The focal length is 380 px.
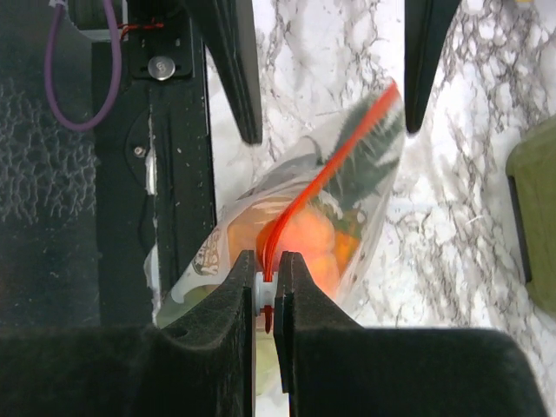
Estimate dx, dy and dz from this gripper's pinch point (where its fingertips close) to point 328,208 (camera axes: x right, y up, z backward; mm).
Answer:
(26, 20, -32)

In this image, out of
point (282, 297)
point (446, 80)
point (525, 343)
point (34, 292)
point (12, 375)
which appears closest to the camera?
point (12, 375)

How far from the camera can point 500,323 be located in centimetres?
42.0

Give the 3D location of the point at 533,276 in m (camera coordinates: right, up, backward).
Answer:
(0.284, -0.076, -0.405)

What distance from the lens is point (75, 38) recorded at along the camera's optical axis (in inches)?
17.10

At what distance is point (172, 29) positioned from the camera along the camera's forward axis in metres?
0.442

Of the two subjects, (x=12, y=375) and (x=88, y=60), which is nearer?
(x=12, y=375)

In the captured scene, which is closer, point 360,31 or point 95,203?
point 95,203

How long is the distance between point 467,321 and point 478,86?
0.944 ft

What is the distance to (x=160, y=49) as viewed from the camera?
0.438 m

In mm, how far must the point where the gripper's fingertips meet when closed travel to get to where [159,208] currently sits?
296

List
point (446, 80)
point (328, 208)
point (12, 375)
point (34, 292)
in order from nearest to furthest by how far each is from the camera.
point (12, 375) < point (328, 208) < point (34, 292) < point (446, 80)

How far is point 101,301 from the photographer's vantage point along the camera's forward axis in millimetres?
395

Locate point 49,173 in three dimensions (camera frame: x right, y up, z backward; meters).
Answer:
(-0.247, 0.038, -0.412)

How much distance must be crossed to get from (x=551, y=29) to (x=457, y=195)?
269mm

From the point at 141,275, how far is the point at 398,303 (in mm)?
282

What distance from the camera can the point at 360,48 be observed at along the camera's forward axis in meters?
0.459

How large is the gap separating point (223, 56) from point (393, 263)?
34.5 cm

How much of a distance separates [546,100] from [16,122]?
63.1cm

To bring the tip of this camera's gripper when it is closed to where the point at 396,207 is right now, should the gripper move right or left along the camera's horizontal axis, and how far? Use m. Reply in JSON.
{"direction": "right", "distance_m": 0.140}

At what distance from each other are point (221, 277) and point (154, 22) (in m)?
0.391

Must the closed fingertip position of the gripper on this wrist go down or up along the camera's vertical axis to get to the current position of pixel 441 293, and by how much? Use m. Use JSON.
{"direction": "down", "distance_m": 0.077}

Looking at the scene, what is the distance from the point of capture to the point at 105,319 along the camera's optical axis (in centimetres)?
39.3

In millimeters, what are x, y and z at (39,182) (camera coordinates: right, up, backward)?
(-256, 28, -410)

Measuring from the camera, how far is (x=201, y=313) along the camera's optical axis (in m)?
0.086

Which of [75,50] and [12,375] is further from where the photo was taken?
[75,50]

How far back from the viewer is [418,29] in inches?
4.93
